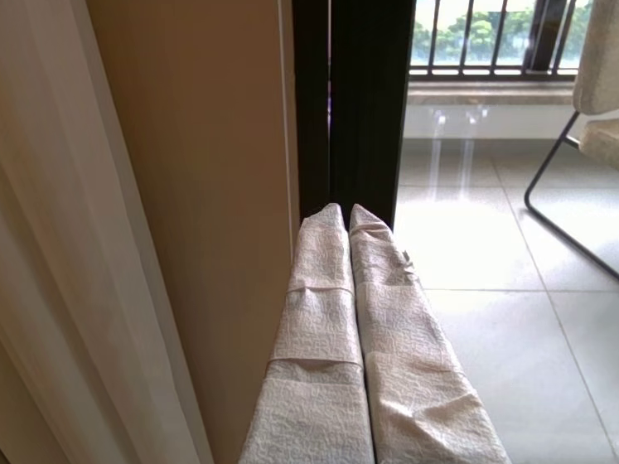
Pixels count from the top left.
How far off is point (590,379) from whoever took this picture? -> 131.7 centimetres
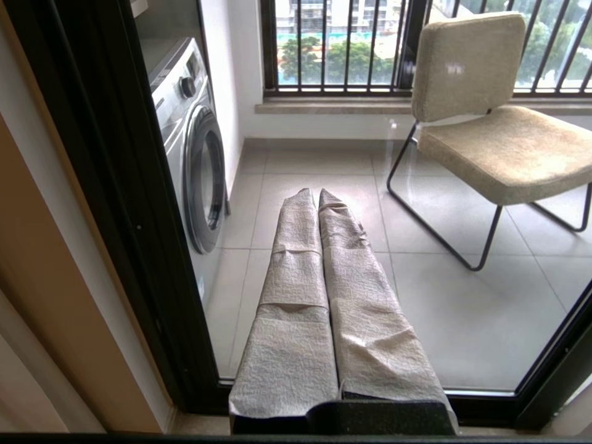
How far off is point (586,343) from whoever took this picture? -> 86.5 centimetres
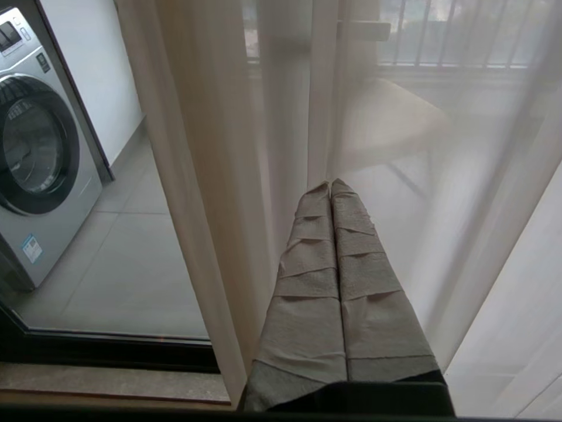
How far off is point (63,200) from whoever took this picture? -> 150.3 centimetres
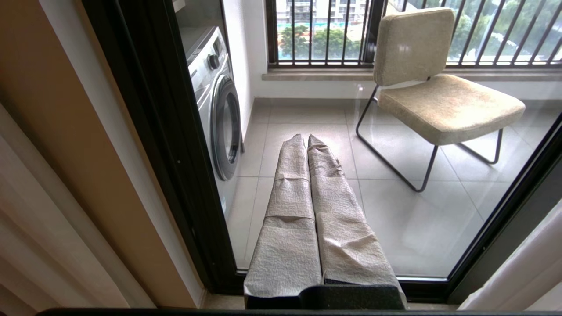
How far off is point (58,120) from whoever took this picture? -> 54.0 centimetres
